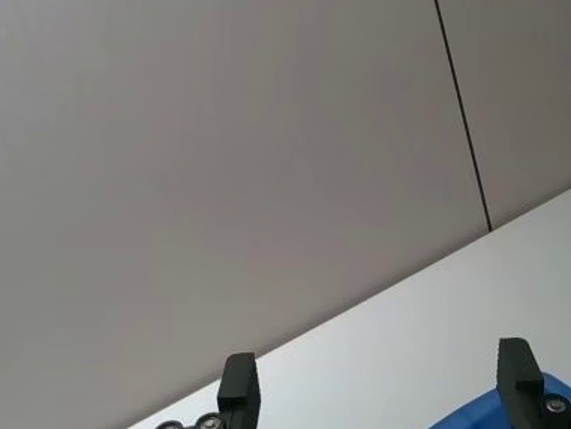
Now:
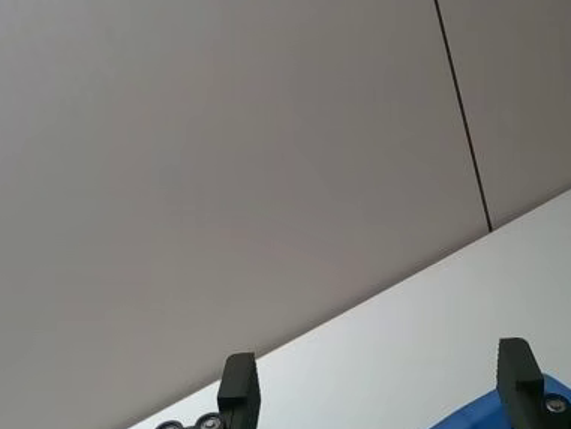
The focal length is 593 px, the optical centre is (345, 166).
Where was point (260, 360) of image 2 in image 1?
[259, 360]
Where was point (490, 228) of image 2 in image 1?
[490, 228]
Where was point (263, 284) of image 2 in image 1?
[262, 283]
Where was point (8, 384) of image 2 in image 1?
[7, 384]
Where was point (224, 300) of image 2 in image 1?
[223, 300]
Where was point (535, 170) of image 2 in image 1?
[535, 170]
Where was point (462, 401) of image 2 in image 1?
[462, 400]
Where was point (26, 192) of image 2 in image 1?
[25, 191]
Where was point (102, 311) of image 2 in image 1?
[101, 310]
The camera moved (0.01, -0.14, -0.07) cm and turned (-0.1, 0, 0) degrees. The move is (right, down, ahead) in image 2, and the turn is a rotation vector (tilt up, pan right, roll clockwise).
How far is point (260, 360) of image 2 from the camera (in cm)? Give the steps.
Match in image 1: (259, 360)
Lens distortion: small
Corrected for the turn = (259, 360) rotated by (0.1, 0, 0) degrees = (259, 359)
Parallax in x = 259 - 260 = -1 px, too small to triangulate
Depth by eye ≈ 55.3 cm
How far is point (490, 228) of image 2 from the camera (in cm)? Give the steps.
Match in image 1: (490, 228)
Lens distortion: small
Corrected for the turn = (490, 228) rotated by (0.1, 0, 0) degrees = (490, 227)
Parallax in y = 227 - 228 = -1 px, too small to triangulate
Depth by eye ≈ 66.5 cm
